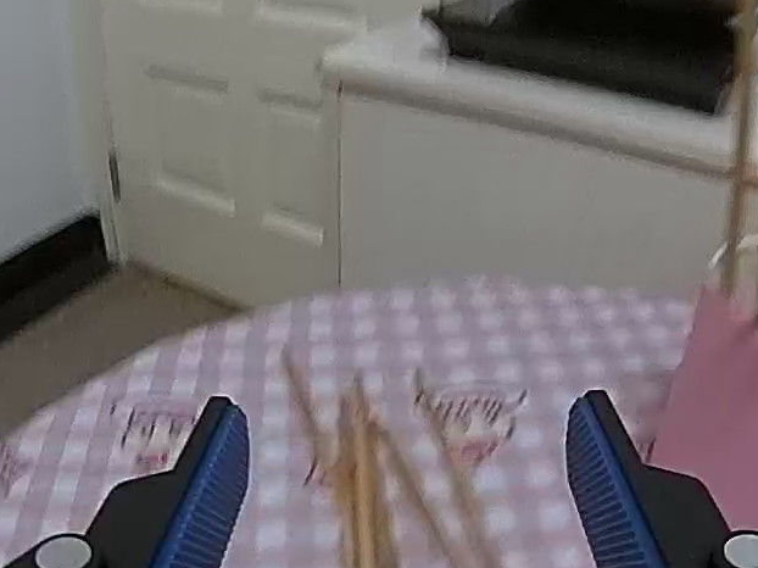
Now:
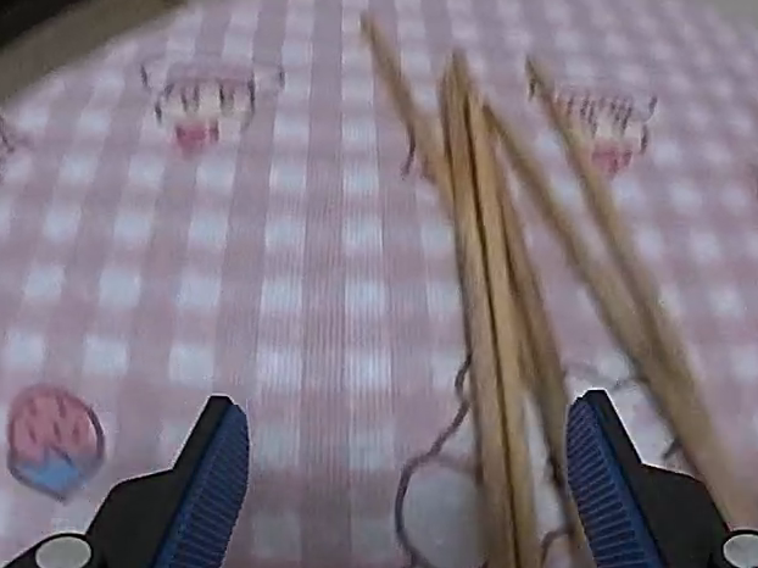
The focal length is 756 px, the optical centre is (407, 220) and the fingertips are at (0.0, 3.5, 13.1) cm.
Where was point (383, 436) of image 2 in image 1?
out of view
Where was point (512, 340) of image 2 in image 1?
out of view
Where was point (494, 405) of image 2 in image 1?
out of view
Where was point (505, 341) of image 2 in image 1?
out of view
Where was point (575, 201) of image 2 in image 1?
[443, 493]
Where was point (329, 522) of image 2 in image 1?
out of view
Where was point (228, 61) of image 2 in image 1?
[176, 397]
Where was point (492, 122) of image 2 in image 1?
[378, 435]
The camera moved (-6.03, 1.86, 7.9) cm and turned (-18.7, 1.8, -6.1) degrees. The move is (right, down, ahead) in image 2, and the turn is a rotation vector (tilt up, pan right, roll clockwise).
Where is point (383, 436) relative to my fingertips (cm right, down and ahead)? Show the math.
Match in image 1: out of view, so can't triangulate
Depth ≈ 18.9 cm
Right of the camera ≈ -0.6 cm
Down from the camera ≈ 5.6 cm
From the fingertips = (right, down, depth) − fingertips = (-0.6, 5.6, 18.9) − (0.0, 3.5, 13.1) = (-0.6, 2.1, 5.8) cm
Between the fingers? no
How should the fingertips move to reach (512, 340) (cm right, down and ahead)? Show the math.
Match in image 1: out of view, so can't triangulate
Depth ≈ 20.6 cm
Right of the camera = (x − centre x) × depth / focal length = (512 − 407) × 20.6 / 756 = 2.9 cm
Down from the camera = (y − centre y) × depth / focal length = (340 − 220) × 20.6 / 756 = 3.3 cm
From the fingertips = (right, down, depth) − fingertips = (2.9, 3.3, 20.6) − (0.0, 3.5, 13.1) = (2.9, -0.2, 7.5) cm
Between the fingers? no
